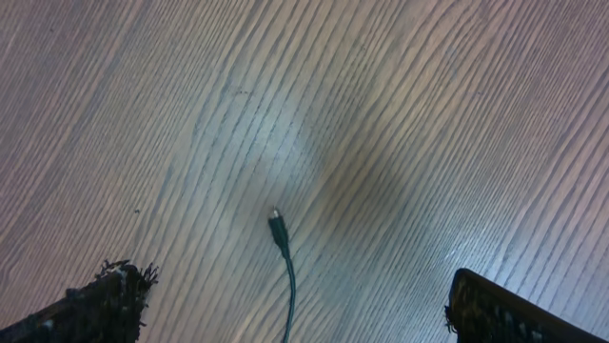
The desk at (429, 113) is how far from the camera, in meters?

It's about 0.261 m away.

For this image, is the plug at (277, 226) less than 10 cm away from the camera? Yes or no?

no

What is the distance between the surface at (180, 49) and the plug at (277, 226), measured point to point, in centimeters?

Around 17.3 cm, point to point.

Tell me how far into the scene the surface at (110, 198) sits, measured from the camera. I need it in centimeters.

Roughly 26.8 cm.

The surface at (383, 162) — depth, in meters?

Depth: 0.263 m.

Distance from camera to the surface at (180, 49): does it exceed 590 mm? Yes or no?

no

